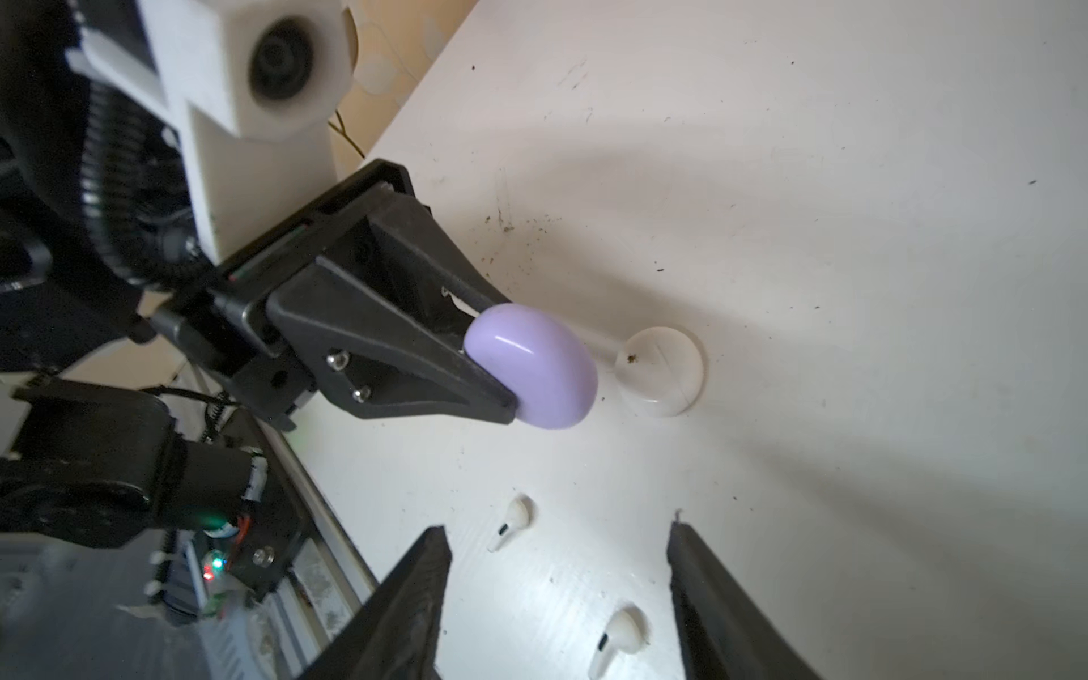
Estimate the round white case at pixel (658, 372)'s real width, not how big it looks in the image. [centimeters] 5.0 centimeters
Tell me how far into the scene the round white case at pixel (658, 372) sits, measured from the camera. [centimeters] 22.3 centimeters
